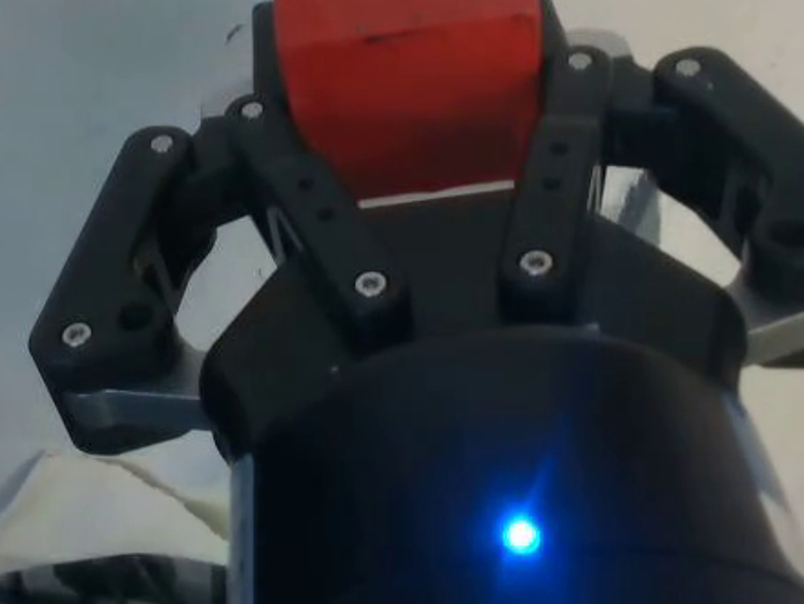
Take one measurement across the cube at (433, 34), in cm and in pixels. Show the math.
Actual size ≈ 4.1 cm
Opposite edges: (278, 60), (542, 16)
Size in the image = √((542 - 278)² + (60 - 16)²) = 268 px
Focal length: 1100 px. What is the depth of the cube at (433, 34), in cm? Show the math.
Depth = focal length × actual size / size in the image = 1100 × 4.1 / 268 = 16.8 cm
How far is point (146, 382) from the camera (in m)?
0.155
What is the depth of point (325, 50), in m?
0.171
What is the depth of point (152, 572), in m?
0.645
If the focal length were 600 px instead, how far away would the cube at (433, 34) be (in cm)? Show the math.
Depth = focal length × actual size / size in the image = 600 × 4.1 / 268 = 9.2 cm
